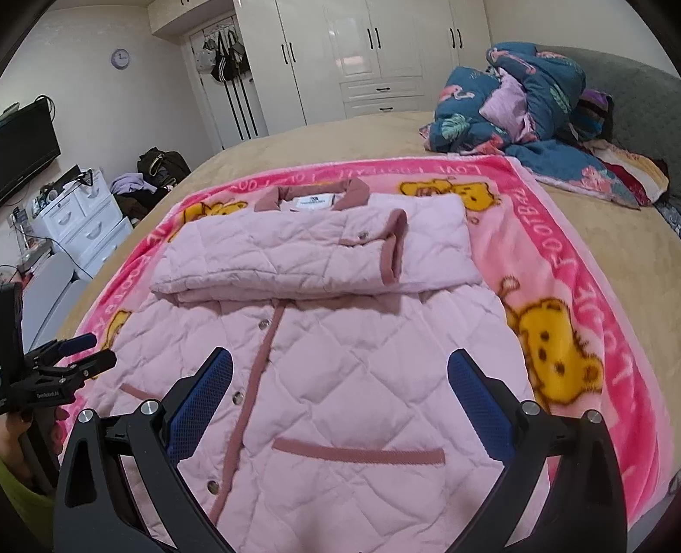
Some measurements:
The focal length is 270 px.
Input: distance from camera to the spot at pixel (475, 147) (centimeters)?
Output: about 67.8cm
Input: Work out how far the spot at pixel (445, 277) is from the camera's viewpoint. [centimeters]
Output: about 28.8cm
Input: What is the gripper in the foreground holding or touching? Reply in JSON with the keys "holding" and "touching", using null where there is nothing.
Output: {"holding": null, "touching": null}
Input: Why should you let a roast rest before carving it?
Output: Resting lets the juices settle back into the meat, so less runs out when you cut it.
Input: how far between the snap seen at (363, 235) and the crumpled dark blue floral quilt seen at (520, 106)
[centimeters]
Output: about 84.3cm
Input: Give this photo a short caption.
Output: Laundry folding in a bedroom
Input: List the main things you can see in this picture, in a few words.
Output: Quilted jacket, blanket, bed, bedding, wardrobe, drawers, TV, wall clock, bags
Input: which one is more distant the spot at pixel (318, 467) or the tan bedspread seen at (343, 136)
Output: the tan bedspread seen at (343, 136)
